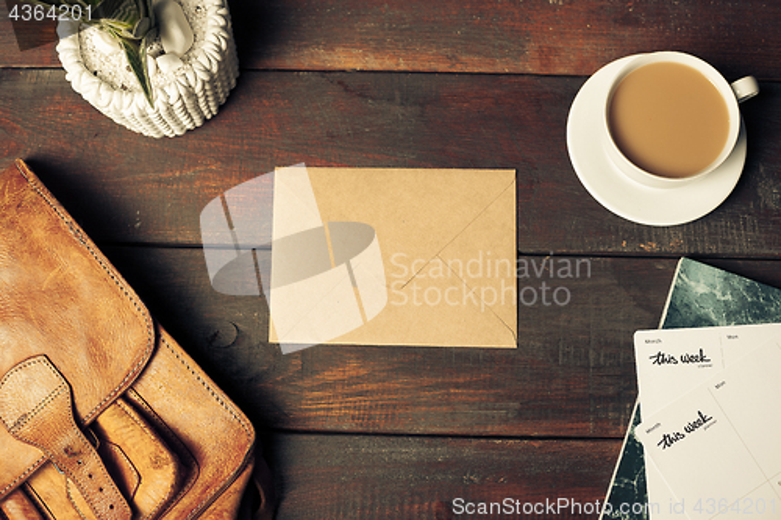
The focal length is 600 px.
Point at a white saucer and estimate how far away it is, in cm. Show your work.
Position in the image: (625, 186)
Edges: (567, 122), (709, 211)
Apparent span = sqrt((709 - 567)^2 + (211 - 122)^2) = 168 px
True span: about 12.1 cm
Depth = focal length * true span / apparent span = 600 * 12.1 / 168 = 43.2 cm
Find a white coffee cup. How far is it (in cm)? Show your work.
Position in the image: (720, 86)
Edges: (609, 158), (752, 77)
Apparent span = sqrt((752 - 609)^2 + (158 - 77)^2) = 164 px
True span: about 11.1 cm
Depth = focal length * true span / apparent span = 600 * 11.1 / 164 = 40.6 cm
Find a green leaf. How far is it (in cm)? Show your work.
Position in the image: (139, 63)
Edges: (133, 39), (152, 106)
Apparent span = sqrt((152 - 133)^2 + (106 - 39)^2) = 70 px
True span: about 4.3 cm
Depth = focal length * true span / apparent span = 600 * 4.3 / 70 = 36.9 cm
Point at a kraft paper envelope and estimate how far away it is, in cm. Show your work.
Position in the image: (394, 256)
Edges: (272, 253), (513, 260)
Apparent span = sqrt((513 - 272)^2 + (260 - 253)^2) = 241 px
True span: about 17.9 cm
Depth = focal length * true span / apparent span = 600 * 17.9 / 241 = 44.6 cm
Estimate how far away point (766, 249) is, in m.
0.45
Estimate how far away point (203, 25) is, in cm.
40.3
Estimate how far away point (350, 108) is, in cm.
45.8
